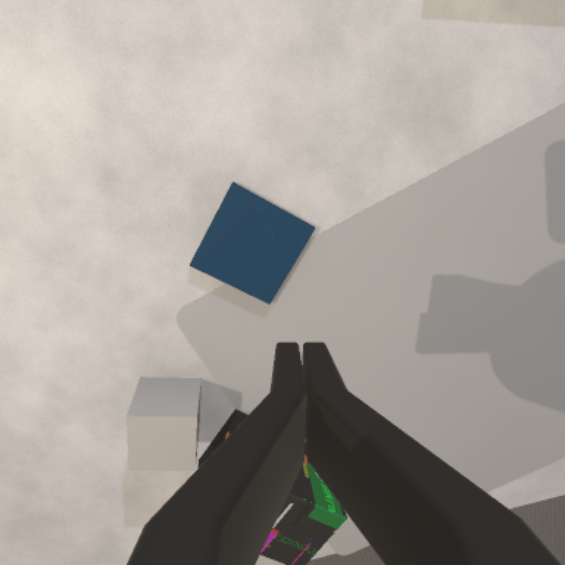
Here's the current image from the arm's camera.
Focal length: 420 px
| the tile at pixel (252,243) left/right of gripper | left |
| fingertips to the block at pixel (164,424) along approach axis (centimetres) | 8.4 |
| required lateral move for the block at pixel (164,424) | left |
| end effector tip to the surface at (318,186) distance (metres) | 0.133 |
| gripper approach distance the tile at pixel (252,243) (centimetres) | 11.9 |
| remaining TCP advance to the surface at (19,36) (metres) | 0.117 |
